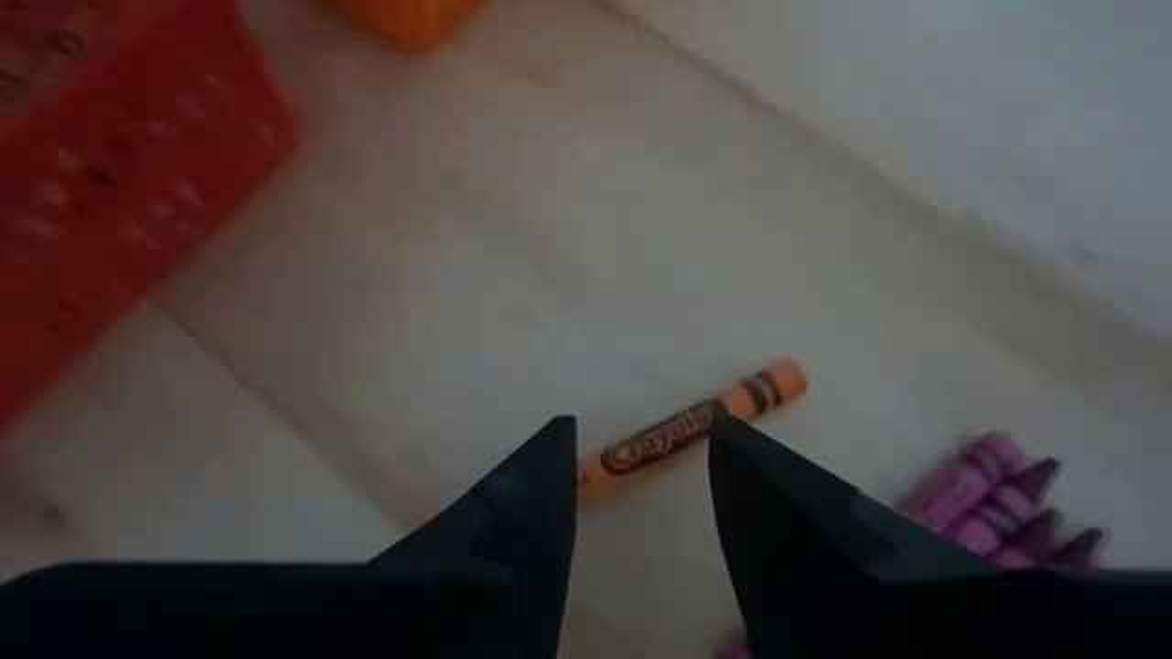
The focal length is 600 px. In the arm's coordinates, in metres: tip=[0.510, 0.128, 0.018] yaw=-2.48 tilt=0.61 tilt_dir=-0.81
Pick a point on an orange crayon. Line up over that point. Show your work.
Orange crayon: pixel (616, 467)
Spot straight below the gripper: (646, 441)
Offset right in the picture ~ -0.007 m
Offset up in the picture ~ -0.006 m
Picture right, in the arm's axes = (cos(yaw), sin(yaw)) = (cos(-2.48), sin(-2.48)) = (-0.789, -0.614)
Picture up, in the arm's axes = (-sin(yaw), cos(yaw)) = (0.614, -0.789)
Move = offset right * picture right + offset up * picture up = -0.007 * (-0.789, -0.614) + (-0.006) * (0.614, -0.789) = (0.002, 0.009) m
New position = tip + move = (0.510, 0.128) + (0.002, 0.009) = (0.512, 0.137) m
Length of the move = sqrt(0.002**2 + 0.009**2) = 0.009 m
Lined up before moving (within 0.02 m)? 0.009 < 0.02, so yes
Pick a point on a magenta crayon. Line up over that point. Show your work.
Magenta crayon: pixel (962, 482)
Spot straight below the gripper: (646, 441)
Offset right in the picture ~ 0.067 m
Offset up in the picture ~ -0.009 m
Picture right, in the arm's axes = (cos(yaw), sin(yaw)) = (cos(-2.48), sin(-2.48)) = (-0.789, -0.614)
Picture up, in the arm's axes = (-sin(yaw), cos(yaw)) = (0.614, -0.789)
Move = offset right * picture right + offset up * picture up = 0.067 * (-0.789, -0.614) + (-0.009) * (0.614, -0.789) = (-0.058, -0.034) m
New position = tip + move = (0.510, 0.128) + (-0.058, -0.034) = (0.452, 0.094) m
Length of the move = sqrt((-0.058)**2 + (-0.034)**2) = 0.067 m
Lined up before moving (within 0.02 m)? 0.067 >= 0.02, so no
